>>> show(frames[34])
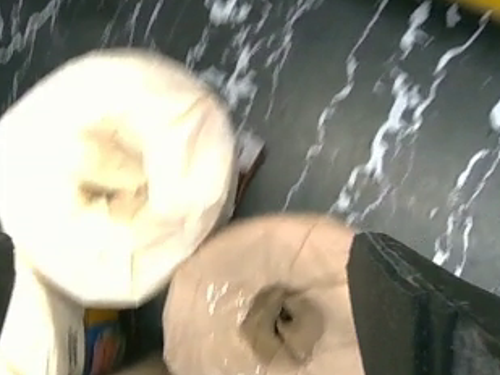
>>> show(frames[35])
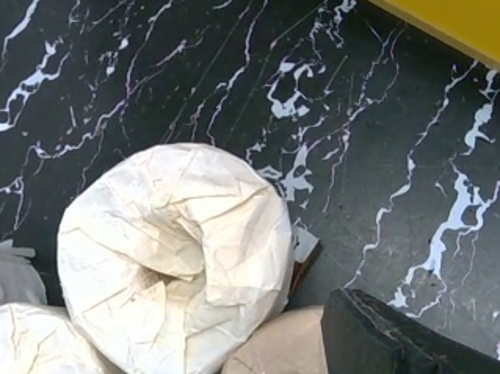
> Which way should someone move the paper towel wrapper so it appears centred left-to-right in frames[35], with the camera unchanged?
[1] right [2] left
[1] right
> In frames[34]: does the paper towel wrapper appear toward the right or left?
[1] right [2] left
[2] left
